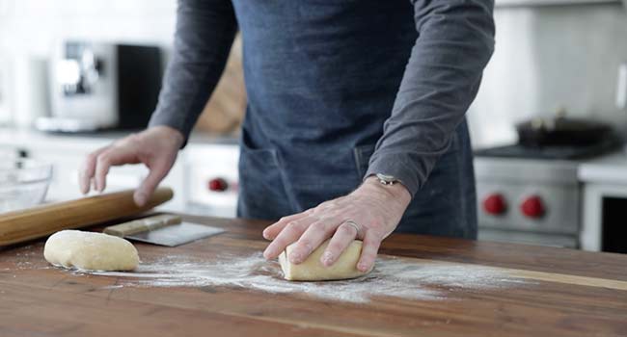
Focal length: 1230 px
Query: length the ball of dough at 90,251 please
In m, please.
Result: 0.11 meters
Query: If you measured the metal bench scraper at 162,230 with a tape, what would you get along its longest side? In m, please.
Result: 0.16 meters
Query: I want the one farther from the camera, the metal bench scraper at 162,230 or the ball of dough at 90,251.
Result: The metal bench scraper
